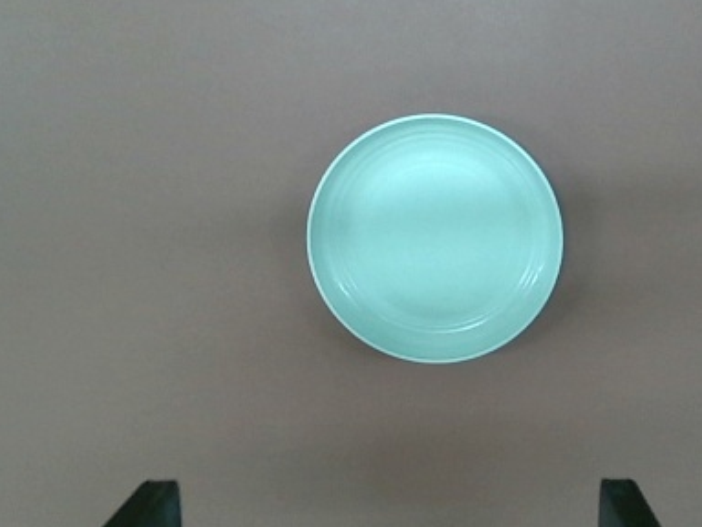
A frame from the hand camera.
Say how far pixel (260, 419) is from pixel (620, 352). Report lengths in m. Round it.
Approximately 0.31 m.
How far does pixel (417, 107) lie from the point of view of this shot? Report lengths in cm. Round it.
54 cm or so.
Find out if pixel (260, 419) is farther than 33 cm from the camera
yes
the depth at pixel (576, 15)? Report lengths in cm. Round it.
Looks like 50 cm.
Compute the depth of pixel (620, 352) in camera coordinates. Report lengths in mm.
The camera is 565 mm from pixel (620, 352).
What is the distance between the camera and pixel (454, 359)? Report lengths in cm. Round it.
Around 56 cm.
